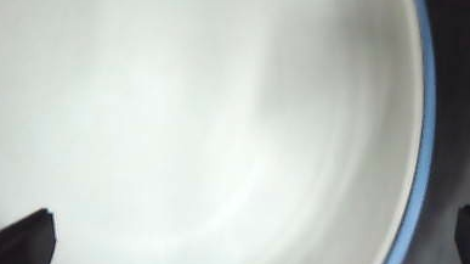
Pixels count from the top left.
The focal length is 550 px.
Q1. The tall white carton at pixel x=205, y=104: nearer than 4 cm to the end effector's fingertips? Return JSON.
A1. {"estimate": null}

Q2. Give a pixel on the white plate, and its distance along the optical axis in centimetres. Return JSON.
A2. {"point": [149, 72], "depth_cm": 19.3}

